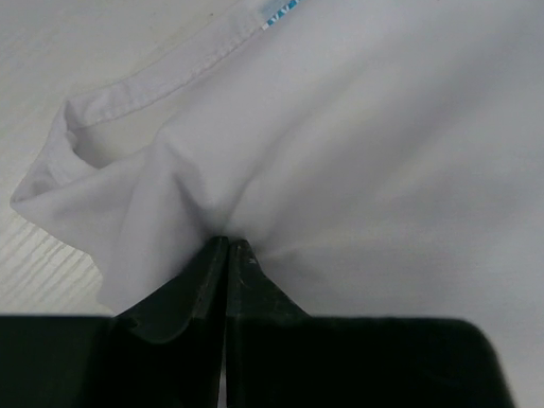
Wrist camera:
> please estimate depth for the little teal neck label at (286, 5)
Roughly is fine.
15 centimetres or so.
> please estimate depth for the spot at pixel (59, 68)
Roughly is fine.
15 centimetres or so.
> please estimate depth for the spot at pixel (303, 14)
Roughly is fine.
14 centimetres or so.
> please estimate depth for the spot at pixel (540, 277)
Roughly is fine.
16 centimetres or so.
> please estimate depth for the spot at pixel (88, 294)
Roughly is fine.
16 centimetres or so.
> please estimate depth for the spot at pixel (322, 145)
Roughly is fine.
15 centimetres or so.
